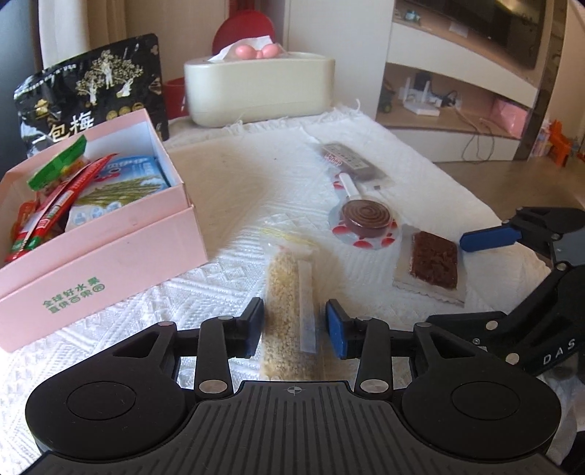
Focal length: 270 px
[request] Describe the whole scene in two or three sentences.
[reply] A table covered with a pale, speckled cloth holds a pink box of colourful packets, a white container and several wrapped snacks. Black gripper fingers reach in from the bottom edge, on either side of a long tan bar in clear wrapping. Another black gripper is visible at the right, and a shelf with small items stands in the background.
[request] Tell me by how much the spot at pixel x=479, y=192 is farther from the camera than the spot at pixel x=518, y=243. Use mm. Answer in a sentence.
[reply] Seen from the camera, the spot at pixel x=479, y=192 lies further off than the spot at pixel x=518, y=243 by about 1090 mm.
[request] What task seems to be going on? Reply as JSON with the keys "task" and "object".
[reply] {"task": "picking up a wrapped snack from the table", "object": "long tan bar in clear wrapping"}
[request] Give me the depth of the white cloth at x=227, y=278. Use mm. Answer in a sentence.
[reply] The distance from the camera to the white cloth at x=227, y=278 is 182 mm.
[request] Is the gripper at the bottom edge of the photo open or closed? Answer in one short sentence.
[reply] The gripper is open.
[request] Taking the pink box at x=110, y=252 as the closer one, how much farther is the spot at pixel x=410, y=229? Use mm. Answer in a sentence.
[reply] The depth of the spot at pixel x=410, y=229 exceeds that of the pink box at x=110, y=252 by 96 mm.
